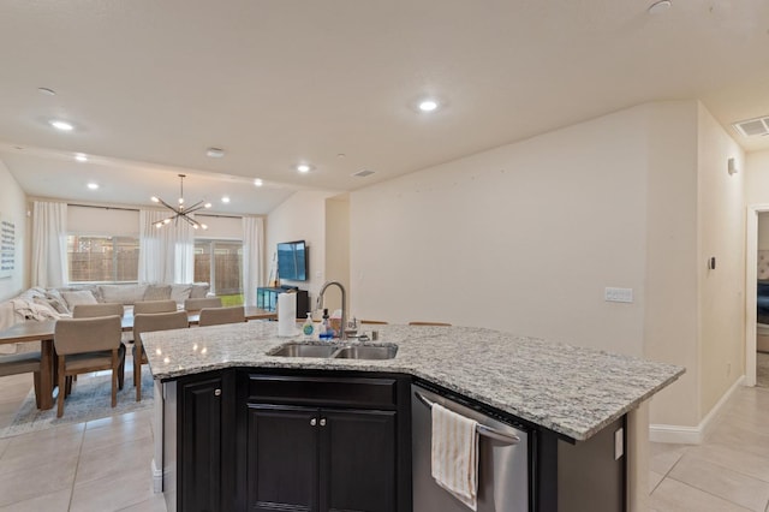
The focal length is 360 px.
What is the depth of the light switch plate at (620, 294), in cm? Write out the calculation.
Edge pixels: (604, 294), (633, 296)
Real span: about 22.6 cm
Span in pixels = sqrt((633 - 604)^2 + (296 - 294)^2) = 29 px
Depth = focal length * real span / span in pixels = 360 * 22.6 / 29 = 280.6 cm
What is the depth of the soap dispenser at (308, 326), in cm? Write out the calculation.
Edge pixels: (308, 312), (308, 338)
Real span: about 16.6 cm
Span in pixels = 338 - 312 = 26 px
Depth = focal length * real span / span in pixels = 360 * 16.6 / 26 = 229.8 cm
